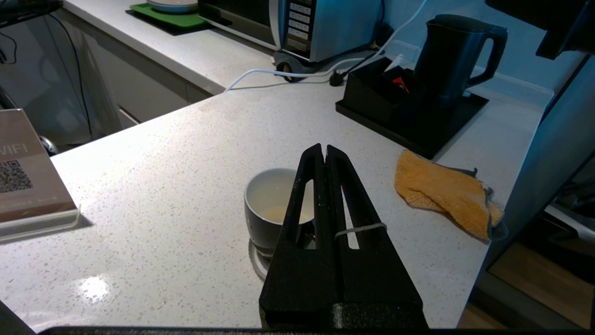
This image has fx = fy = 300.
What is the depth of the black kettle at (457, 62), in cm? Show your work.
Actual size ≈ 19.7 cm
Opposite edges: (447, 106), (469, 18)
Size in pixels = √((469 - 447)² + (106 - 18)²) = 91 px
Distance from the camera = focal length × actual size / size in pixels = 300 × 19.7 / 91 = 64.9 cm
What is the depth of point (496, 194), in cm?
52.3
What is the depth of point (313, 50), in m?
0.791
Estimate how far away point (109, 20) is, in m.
1.042
